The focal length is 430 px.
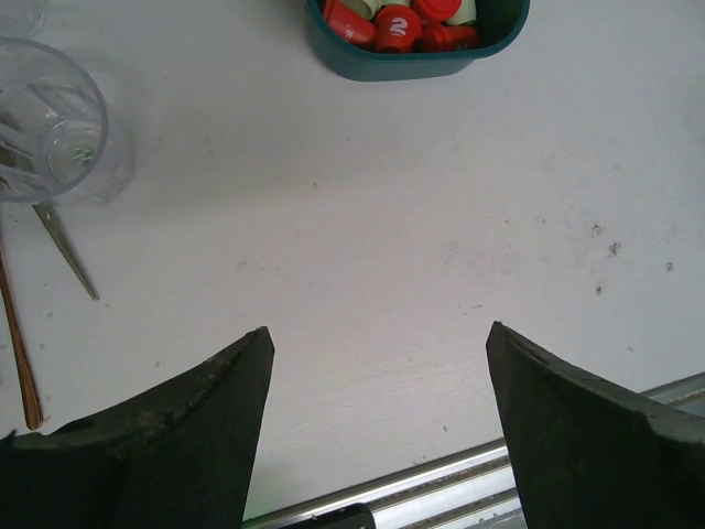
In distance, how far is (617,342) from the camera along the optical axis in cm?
39.8

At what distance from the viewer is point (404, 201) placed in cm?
35.5

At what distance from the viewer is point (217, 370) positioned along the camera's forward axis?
10.1 centimetres

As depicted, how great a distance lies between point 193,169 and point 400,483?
0.300 meters

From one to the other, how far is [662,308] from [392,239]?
0.276 metres

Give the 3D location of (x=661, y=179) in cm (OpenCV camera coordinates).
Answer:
(29.4, -8.3, 40.8)

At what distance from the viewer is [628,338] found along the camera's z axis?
0.400m

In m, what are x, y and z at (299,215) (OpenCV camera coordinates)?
(-0.042, -0.040, 0.338)

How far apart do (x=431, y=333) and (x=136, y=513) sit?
1.024 feet

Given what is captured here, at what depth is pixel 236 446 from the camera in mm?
105

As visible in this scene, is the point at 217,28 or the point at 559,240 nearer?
the point at 217,28

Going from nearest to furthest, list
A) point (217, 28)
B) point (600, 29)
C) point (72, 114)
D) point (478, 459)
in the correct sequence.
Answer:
1. point (72, 114)
2. point (217, 28)
3. point (478, 459)
4. point (600, 29)

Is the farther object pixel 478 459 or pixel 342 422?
pixel 478 459

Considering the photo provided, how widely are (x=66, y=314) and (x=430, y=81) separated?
333mm

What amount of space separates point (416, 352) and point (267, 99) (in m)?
0.234

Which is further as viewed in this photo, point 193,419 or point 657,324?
point 657,324

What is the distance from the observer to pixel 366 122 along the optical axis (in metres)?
0.349

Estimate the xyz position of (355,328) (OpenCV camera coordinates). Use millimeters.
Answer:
(1, 50, 348)

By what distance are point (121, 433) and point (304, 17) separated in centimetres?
35.1

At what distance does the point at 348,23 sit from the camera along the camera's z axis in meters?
0.308

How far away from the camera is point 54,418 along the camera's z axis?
301 millimetres

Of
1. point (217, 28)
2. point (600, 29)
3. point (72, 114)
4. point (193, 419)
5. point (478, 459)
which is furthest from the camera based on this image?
point (600, 29)

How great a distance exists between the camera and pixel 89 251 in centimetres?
30.7
